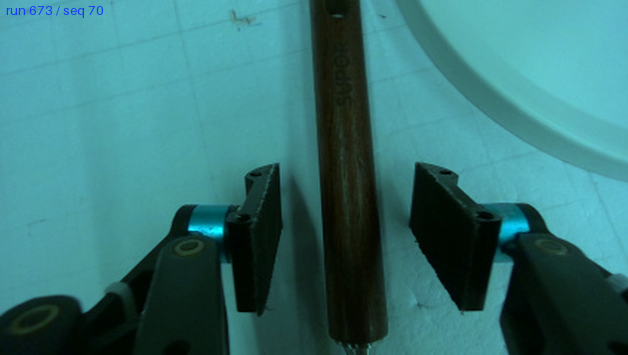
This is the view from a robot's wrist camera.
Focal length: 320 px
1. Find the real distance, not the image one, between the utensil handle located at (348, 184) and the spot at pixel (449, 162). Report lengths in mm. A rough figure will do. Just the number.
41
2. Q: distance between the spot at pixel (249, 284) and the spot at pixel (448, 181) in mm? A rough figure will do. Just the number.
53
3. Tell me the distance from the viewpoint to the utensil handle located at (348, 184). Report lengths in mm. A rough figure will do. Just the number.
97
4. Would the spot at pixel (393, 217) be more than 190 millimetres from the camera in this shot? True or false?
False.
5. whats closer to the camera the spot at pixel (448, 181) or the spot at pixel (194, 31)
spot at pixel (448, 181)
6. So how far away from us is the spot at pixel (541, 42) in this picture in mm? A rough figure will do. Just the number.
108
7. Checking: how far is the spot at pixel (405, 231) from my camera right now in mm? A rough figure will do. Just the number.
109
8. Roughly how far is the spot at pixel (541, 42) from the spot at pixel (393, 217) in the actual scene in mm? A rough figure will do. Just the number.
78
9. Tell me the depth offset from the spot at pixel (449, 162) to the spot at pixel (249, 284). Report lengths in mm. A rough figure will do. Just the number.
-46
